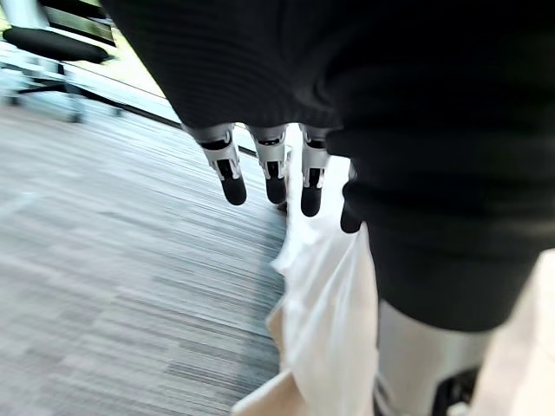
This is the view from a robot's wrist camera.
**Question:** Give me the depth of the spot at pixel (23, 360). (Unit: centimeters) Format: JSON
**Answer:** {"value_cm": 54.7}

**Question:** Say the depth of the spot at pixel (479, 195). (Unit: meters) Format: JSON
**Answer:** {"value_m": 0.053}

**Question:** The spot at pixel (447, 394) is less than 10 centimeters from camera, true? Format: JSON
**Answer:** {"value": true}

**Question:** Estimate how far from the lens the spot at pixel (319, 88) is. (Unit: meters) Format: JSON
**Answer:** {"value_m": 0.064}

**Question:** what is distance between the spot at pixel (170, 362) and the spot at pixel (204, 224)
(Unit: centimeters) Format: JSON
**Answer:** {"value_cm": 54.9}

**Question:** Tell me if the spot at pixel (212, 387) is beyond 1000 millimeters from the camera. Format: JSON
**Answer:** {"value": false}

